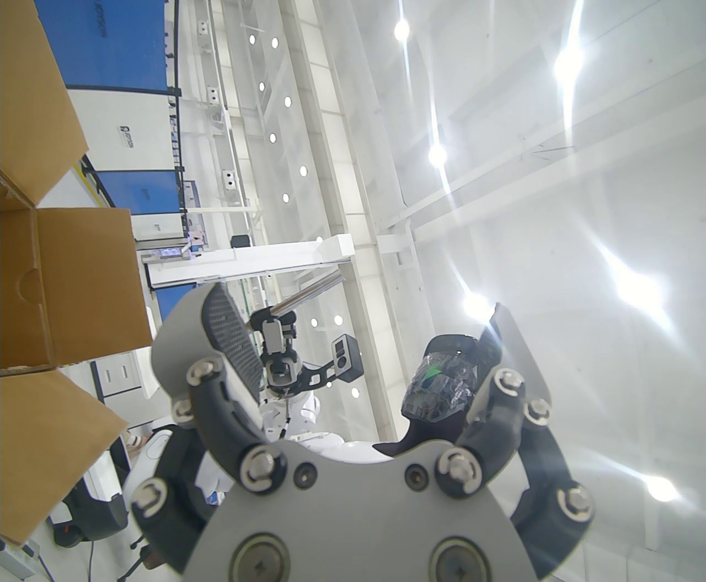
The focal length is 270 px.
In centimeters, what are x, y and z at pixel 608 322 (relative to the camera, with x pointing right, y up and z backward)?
(305.0, -39.0, -308.6)

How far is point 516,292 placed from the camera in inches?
152.67

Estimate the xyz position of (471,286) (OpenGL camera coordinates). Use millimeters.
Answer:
(1867, 64, -4419)

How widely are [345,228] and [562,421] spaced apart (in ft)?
16.263

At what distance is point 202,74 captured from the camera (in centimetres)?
531.6

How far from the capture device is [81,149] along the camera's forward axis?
361 millimetres

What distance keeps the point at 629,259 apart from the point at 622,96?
1762 millimetres

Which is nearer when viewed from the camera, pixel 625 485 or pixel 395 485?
pixel 395 485

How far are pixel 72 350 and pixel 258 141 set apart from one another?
7.408 meters

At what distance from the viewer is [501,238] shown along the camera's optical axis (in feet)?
12.724

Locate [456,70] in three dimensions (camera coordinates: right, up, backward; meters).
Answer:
(1.394, 3.206, -3.674)

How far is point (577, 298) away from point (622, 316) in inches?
20.02

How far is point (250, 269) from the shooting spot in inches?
218.40

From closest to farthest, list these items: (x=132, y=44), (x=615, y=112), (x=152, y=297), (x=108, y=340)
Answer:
(x=108, y=340) < (x=132, y=44) < (x=615, y=112) < (x=152, y=297)

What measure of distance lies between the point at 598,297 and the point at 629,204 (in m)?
1.127

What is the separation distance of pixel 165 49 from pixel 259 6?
587.5 centimetres

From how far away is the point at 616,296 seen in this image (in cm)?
296.8

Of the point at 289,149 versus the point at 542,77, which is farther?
the point at 289,149

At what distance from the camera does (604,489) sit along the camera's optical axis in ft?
11.135

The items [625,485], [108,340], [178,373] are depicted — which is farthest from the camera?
[625,485]

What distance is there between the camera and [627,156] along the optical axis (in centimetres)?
257.4

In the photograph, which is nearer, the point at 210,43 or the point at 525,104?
the point at 525,104

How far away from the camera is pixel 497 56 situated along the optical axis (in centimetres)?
322.6
